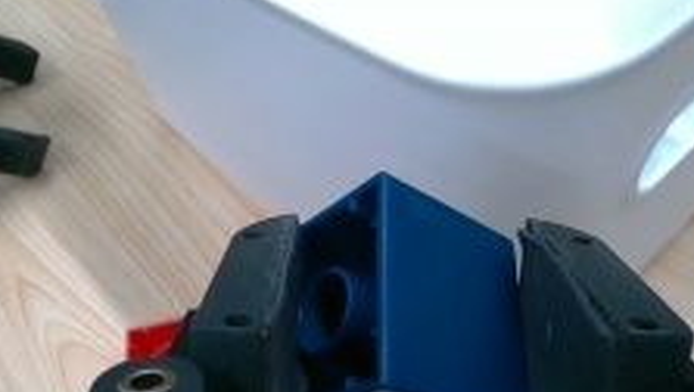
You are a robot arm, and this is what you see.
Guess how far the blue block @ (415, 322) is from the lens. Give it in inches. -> Around 3.7 inches.
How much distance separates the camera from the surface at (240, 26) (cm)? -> Roughly 18.2 centimeters from the viewpoint.
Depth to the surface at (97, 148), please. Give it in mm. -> Depth: 362 millimeters.
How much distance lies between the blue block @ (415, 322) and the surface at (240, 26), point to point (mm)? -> The distance is about 114 millimeters.
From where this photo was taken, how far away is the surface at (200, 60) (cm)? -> Somewhere near 23.2 centimeters.
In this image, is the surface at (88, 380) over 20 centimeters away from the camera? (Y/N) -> Y
